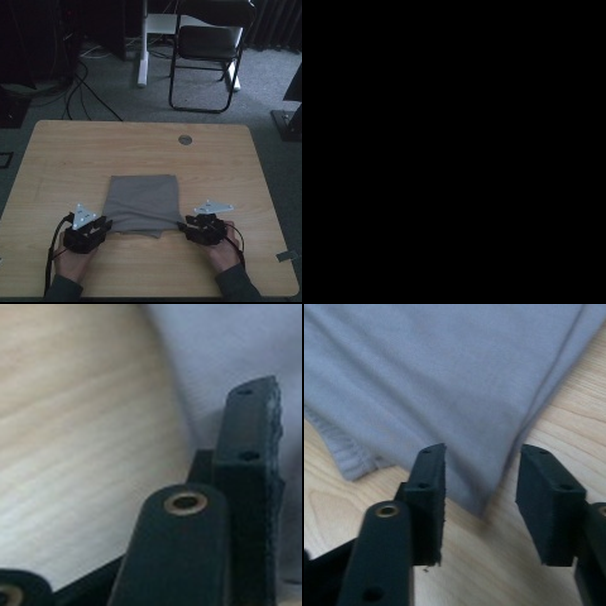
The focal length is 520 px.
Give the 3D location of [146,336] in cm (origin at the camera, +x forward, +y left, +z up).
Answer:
(19.0, 0.1, 4.3)

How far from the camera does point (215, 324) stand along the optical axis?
0.541ft

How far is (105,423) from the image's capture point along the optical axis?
17.2 cm

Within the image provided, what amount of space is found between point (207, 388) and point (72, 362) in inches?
2.14

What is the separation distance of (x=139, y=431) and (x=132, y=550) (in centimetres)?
10.5

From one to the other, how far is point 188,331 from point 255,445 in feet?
0.304

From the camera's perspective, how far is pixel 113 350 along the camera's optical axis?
18.7 centimetres

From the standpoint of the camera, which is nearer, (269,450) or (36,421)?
(269,450)

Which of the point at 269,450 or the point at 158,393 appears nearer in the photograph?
the point at 269,450

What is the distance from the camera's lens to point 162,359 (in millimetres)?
184

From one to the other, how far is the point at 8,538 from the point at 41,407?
4.3 centimetres

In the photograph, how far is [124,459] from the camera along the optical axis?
0.165 meters

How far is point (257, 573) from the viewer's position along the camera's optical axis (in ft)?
0.263

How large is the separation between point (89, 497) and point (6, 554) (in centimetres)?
2.5

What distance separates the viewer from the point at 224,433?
0.085 meters

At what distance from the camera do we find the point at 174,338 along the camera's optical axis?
16.3 cm

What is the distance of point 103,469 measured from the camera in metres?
0.164

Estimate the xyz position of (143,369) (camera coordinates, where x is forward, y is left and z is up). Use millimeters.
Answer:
(182, 2, 30)

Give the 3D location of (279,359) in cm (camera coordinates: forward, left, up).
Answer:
(16.0, -4.1, 3.0)
